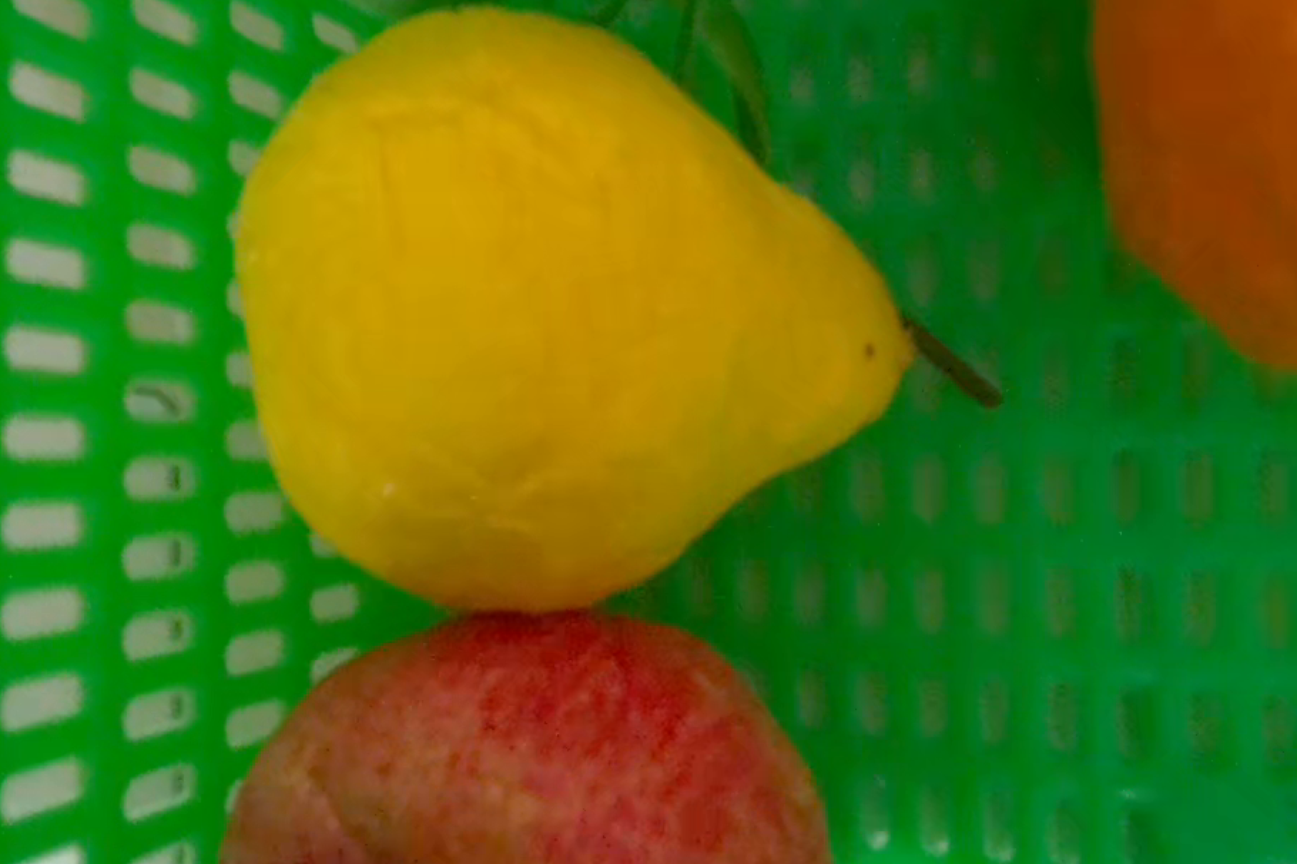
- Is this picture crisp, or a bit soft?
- A bit soft and blurry.
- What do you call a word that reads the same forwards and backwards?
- A palindrome.
- How wide is the yellow pear at pixel x=520, y=310, for grasping purposes (inches)? Format: JSON
- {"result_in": 2}
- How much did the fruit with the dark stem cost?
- Can't tell from the photo.
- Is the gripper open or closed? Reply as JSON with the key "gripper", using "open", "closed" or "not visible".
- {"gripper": "not visible"}
